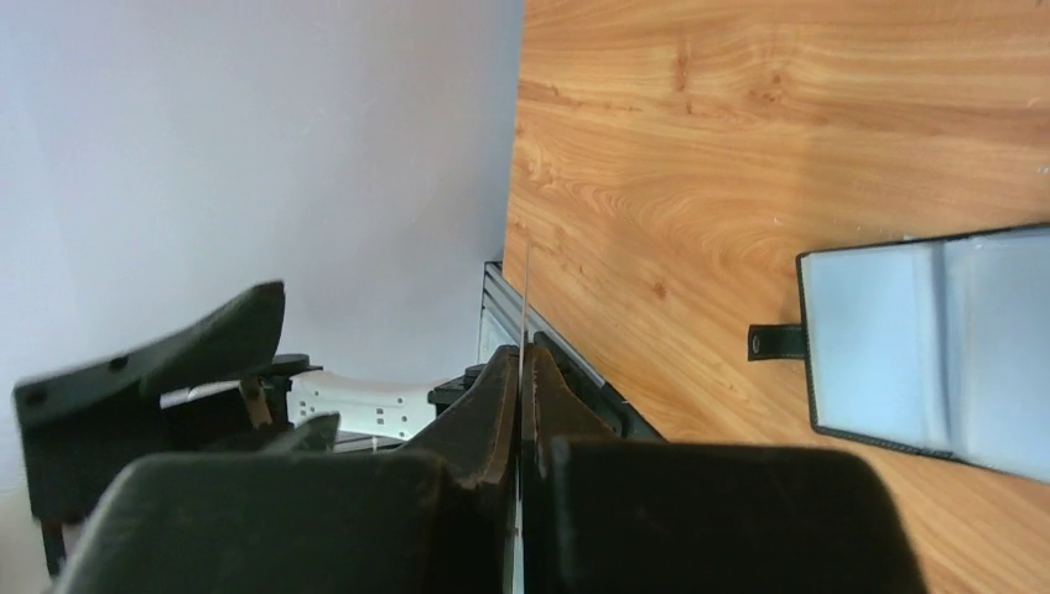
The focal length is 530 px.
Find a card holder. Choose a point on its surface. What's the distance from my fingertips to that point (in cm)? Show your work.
Where the fingertips would meet: pixel (498, 358), depth ~ 14.9 cm
Card holder: pixel (931, 339), depth ~ 23.8 cm
Forward = object depth - fingertip depth = 23.8 - 14.9 = 8.9 cm
Right of the fingertips ~ 19.3 cm
Down from the fingertips ~ 0.3 cm
Straight-line distance = sqrt(forward**2 + right**2 + down**2) = sqrt(8.9**2 + 19.3**2 + 0.3**2) = 21.3 cm
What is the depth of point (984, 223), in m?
0.225
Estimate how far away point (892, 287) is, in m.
0.253
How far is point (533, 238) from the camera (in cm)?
66.0
